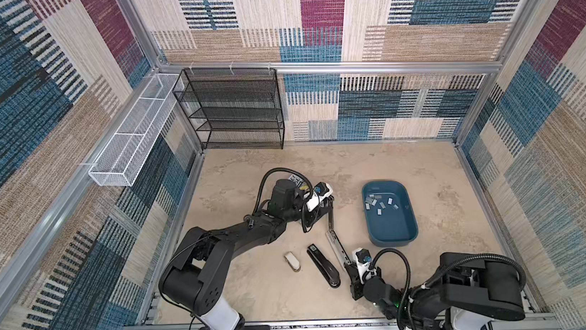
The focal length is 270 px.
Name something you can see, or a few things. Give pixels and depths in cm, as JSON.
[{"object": "small white mini stapler", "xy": [291, 259], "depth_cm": 86.3}, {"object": "teal plastic tray", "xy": [391, 216], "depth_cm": 97.9}, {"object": "staple strips in tray", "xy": [372, 199], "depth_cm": 103.0}, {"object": "black wire mesh shelf", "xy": [228, 108], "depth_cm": 112.6}, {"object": "white wire mesh basket", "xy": [118, 164], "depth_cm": 71.4}]
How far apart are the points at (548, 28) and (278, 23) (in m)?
0.791
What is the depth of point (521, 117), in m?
0.887
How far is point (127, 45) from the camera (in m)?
0.822
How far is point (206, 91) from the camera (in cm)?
105.0
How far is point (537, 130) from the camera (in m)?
0.824
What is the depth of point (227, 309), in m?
0.605
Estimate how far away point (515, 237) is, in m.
0.928
